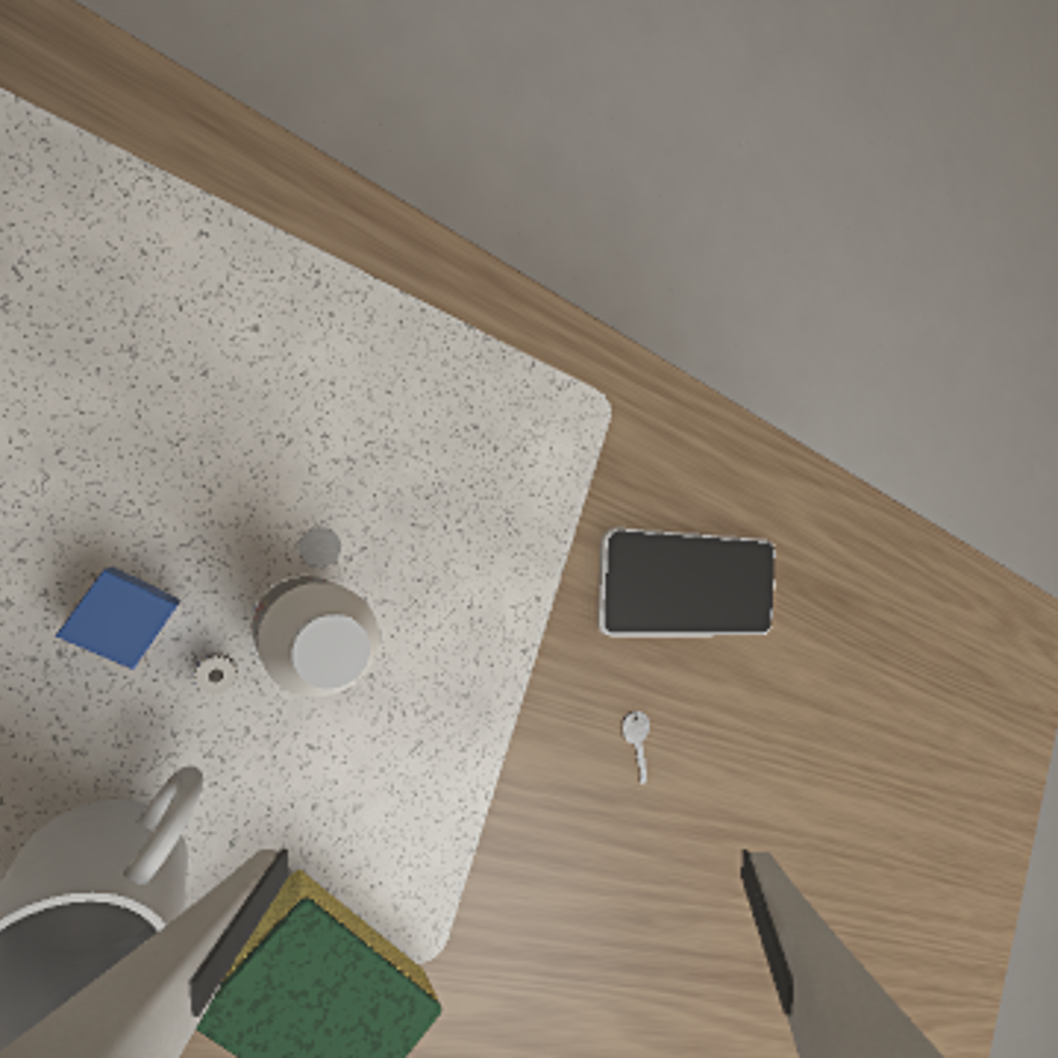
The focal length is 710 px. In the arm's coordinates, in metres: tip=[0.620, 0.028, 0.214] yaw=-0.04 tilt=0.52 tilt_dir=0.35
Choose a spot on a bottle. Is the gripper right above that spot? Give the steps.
Bottle: pixel (318, 639)
Where the gripper would land: (346, 676)
Offset right in the image ≈ -0.014 m
Offset up in the image ≈ 0.019 m
Image right, in the arm's axes = (cos(yaw), sin(yaw)) = (cos(-0.04), sin(-0.04)) = (0.999, -0.040)
Image up, in the arm's axes = (-sin(yaw), cos(yaw)) = (0.040, 0.999)
Move = offset right × image right + offset up × image up = -0.014 × (0.999, -0.040) + 0.019 × (0.040, 0.999) = (-0.013, 0.020) m
Target = tip + move = (0.620, 0.028) + (-0.013, 0.020) = (0.607, 0.048) m
Distance to move = √((-0.013)² + 0.020²) = 0.024 m
Lined up (within 0.02 m)? 0.024 ≥ 0.02, so no
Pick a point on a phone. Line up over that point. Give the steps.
Phone: pixel (683, 583)
Where the gripper would land: (346, 676)
Offset right in the image ≈ 0.239 m
Offset up in the image ≈ 0.030 m
Image right, in the arm's axes = (cos(yaw), sin(yaw)) = (cos(-0.04), sin(-0.04)) = (0.999, -0.040)
Image up, in the arm's axes = (-sin(yaw), cos(yaw)) = (0.040, 0.999)
Move = offset right × image right + offset up × image up = 0.239 × (0.999, -0.040) + 0.030 × (0.040, 0.999) = (0.240, 0.020) m
Target = tip + move = (0.620, 0.028) + (0.240, 0.020) = (0.860, 0.048) m
Distance to move = √(0.240² + 0.020²) = 0.241 m
Lined up before the move (within 0.02 m)? 0.241 ≥ 0.02, so no
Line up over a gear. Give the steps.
Gear: pixel (216, 665)
Where the gripper would land: (346, 676)
Offset right in the image ≈ -0.050 m
Offset up in the image ≈ -0.005 m
Image right, in the arm's axes = (cos(yaw), sin(yaw)) = (cos(-0.04), sin(-0.04)) = (0.999, -0.040)
Image up, in the arm's axes = (-sin(yaw), cos(yaw)) = (0.040, 0.999)
Move = offset right × image right + offset up × image up = -0.050 × (0.999, -0.040) + (-0.005) × (0.040, 0.999) = (-0.050, -0.003) m
Target = tip + move = (0.620, 0.028) + (-0.050, -0.003) = (0.570, 0.025) m
Distance to move = √((-0.050)² + (-0.003)²) = 0.050 m
Lined up before the move (within 0.02 m)? 0.050 ≥ 0.02, so no
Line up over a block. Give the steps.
Block: pixel (119, 618)
Where the gripper would land: (346, 676)
Offset right in the image ≈ -0.088 m
Offset up in the image ≈ 0.023 m
Image right, in the arm's axes = (cos(yaw), sin(yaw)) = (cos(-0.04), sin(-0.04)) = (0.999, -0.040)
Image up, in the arm's axes = (-sin(yaw), cos(yaw)) = (0.040, 0.999)
Move = offset right × image right + offset up × image up = -0.088 × (0.999, -0.040) + 0.023 × (0.040, 0.999) = (-0.087, 0.026) m
Target = tip + move = (0.620, 0.028) + (-0.087, 0.026) = (0.533, 0.054) m
Distance to move = √((-0.087)² + 0.026²) = 0.091 m
Lined up before the move (within 0.02 m)? 0.091 ≥ 0.02, so no
